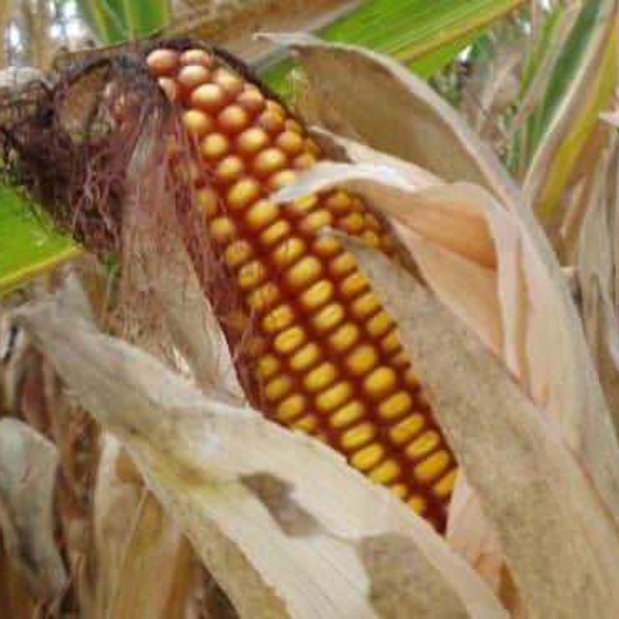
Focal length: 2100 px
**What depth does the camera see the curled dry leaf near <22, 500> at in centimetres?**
The curled dry leaf near <22, 500> appears at a camera distance of 98.9 cm.

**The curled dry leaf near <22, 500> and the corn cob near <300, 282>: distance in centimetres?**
Between the curled dry leaf near <22, 500> and the corn cob near <300, 282>, the distance is 37.7 cm.

